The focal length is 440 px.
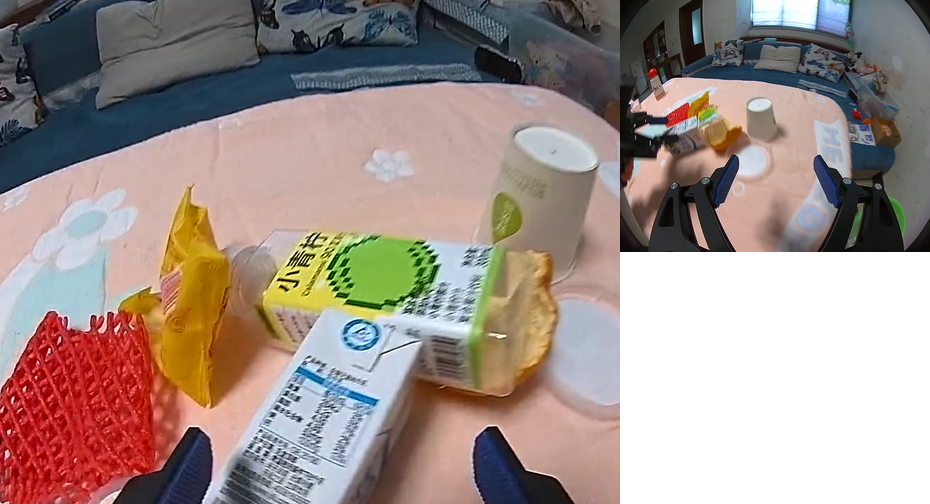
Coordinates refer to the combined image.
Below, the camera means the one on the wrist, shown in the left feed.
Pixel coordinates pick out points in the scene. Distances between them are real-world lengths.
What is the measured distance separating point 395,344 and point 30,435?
203 millimetres

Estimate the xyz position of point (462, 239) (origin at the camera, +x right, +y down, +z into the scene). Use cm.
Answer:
(10.1, -1.1, 28.2)

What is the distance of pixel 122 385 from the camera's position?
0.195 meters

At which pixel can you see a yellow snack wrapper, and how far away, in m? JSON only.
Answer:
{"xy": [192, 300], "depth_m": 0.191}

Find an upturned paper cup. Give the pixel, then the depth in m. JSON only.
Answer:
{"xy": [543, 193], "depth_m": 0.204}

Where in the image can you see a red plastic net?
(71, 413)

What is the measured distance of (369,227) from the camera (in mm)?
297

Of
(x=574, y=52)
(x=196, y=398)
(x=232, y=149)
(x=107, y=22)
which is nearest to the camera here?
(x=196, y=398)

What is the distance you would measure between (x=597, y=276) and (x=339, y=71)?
1.187 meters

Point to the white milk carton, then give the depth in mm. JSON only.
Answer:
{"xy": [302, 463], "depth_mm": 127}

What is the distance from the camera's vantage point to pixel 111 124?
4.069 feet

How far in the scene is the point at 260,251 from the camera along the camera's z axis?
224 millimetres

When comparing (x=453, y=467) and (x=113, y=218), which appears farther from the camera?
(x=113, y=218)

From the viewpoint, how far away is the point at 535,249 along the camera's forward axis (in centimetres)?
22.7

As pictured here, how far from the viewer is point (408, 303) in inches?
6.52

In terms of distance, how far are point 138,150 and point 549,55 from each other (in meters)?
1.060

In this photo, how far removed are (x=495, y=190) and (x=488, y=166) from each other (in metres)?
0.117

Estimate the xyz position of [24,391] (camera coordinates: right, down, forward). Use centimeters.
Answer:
(-17.2, 7.4, 21.0)

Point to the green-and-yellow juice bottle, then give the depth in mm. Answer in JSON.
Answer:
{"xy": [384, 300], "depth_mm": 172}

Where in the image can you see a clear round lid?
[597, 356]

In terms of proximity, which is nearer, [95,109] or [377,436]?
[377,436]

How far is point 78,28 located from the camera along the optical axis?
4.488 feet

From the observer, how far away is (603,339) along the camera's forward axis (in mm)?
214
